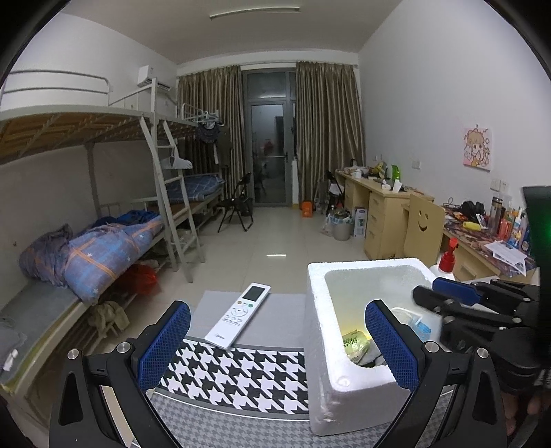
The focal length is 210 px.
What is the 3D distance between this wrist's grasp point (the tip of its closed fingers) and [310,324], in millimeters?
136

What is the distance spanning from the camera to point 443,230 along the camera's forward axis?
2.753 ft

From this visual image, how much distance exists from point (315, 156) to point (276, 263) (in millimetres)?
2228

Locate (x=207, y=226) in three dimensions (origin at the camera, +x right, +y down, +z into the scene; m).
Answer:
(-1.051, -0.203, 3.074)

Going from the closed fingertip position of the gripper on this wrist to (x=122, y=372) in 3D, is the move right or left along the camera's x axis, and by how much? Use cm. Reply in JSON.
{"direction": "left", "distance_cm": 5.6}

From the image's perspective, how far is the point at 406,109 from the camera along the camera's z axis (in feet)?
5.708

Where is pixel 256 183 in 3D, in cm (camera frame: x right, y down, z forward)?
(-39.0, -105.0, 384.0)

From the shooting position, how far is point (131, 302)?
56.60 inches

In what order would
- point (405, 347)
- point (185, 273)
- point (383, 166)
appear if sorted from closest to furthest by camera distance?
point (405, 347) → point (185, 273) → point (383, 166)

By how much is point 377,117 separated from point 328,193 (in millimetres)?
1459

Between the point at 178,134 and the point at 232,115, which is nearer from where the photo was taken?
the point at 178,134

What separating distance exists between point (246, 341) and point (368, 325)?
294 mm

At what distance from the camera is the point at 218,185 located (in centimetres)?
326.6

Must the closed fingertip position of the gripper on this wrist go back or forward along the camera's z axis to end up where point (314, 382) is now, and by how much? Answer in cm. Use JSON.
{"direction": "forward", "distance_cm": 5.8}

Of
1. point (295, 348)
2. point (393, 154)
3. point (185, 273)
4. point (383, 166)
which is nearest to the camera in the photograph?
point (295, 348)

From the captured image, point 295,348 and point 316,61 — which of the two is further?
point 316,61

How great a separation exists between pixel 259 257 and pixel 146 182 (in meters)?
2.045

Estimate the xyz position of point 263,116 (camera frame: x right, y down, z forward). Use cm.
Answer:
(-24.1, -221.0, 335.5)

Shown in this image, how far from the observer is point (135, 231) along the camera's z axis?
51.22 inches

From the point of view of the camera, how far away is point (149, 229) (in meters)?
1.449

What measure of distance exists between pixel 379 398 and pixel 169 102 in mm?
4249

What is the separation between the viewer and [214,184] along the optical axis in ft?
10.423

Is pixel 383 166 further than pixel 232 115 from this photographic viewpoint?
No

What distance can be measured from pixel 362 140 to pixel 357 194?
4.961ft

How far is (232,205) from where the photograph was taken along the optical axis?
3.062 meters

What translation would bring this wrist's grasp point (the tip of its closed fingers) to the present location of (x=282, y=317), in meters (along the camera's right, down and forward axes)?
(0.010, 0.117, 0.270)

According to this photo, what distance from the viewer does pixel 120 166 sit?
79.13 inches
